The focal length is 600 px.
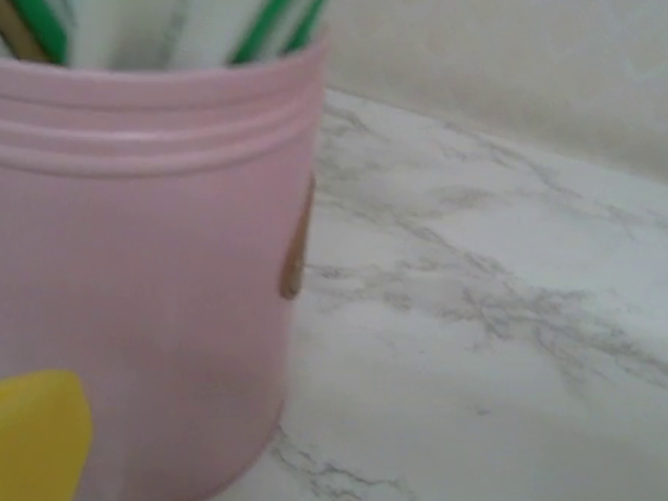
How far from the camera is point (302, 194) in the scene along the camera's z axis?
0.571 ft

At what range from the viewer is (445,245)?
1.146ft

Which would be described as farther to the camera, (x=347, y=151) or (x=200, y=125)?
(x=347, y=151)

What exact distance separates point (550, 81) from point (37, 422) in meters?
0.47

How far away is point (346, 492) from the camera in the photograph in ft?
0.73

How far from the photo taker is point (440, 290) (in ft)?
1.04

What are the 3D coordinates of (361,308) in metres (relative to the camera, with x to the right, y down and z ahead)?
(0.014, 0.029, 0.299)

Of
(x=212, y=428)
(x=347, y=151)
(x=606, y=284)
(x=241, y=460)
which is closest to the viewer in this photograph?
(x=212, y=428)

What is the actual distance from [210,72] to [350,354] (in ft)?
0.59

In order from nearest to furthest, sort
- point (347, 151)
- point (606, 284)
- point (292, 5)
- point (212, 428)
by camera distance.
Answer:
point (292, 5) < point (212, 428) < point (606, 284) < point (347, 151)

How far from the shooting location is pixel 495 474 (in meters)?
0.23

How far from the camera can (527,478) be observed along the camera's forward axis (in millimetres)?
235

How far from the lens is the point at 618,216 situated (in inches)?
15.74

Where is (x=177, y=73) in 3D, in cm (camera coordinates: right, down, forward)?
(-3.0, -3.4, 11.7)

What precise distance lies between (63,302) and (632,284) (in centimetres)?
31.0

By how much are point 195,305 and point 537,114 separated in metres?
0.41

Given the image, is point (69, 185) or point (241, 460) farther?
point (241, 460)

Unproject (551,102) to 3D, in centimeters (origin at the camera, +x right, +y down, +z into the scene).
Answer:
(18.1, -12.2, 47.6)

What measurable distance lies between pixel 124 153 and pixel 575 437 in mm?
219

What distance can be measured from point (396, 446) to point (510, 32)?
0.35 meters

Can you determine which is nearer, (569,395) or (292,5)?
(292,5)

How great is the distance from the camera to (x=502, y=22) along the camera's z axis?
1.489 ft

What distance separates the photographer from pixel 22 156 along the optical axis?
0.12 m
